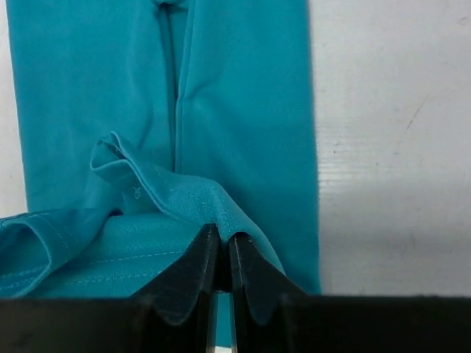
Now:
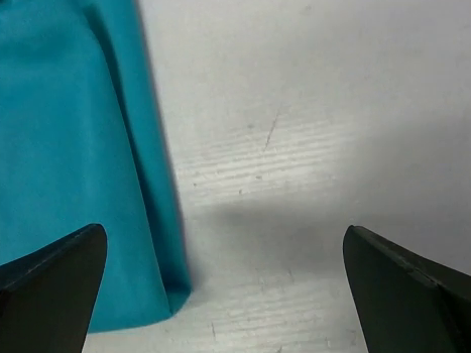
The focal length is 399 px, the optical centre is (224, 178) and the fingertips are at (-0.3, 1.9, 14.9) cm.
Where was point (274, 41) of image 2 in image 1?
[429, 41]
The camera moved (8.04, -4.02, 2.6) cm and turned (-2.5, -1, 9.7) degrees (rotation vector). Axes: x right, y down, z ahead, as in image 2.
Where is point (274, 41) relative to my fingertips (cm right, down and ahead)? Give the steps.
Match in image 1: (429, 41)
Lens distortion: small
Corrected for the turn = (429, 41) rotated by (2.5, 1, -9.7) degrees = (413, -14)
Shift in x = 413 − 274 = 139 px
Pixels from centre = 413 − 224 = 189 px
Depth = (focal length × move right − pixels from centre × move ahead) / shift = (399 × 8.04 − 189 × 2.6) / 139 = (3207.96 − 491.4) / 139 = 2716.56 / 139 = 19.5 cm
Right of the camera = (x − centre x) × depth / focal length = (274 − 224) × 19.5 / 399 = 2.4 cm
Down from the camera = (y − centre y) × depth / focal length = (41 − 178) × 19.5 / 399 = -6.7 cm
From the fingertips = (right, down, depth) − fingertips = (2.4, -6.7, 19.5) − (-0.3, 1.9, 14.9) = (2.7, -8.6, 4.6) cm
If I closed now, would that point be between the fingertips? no
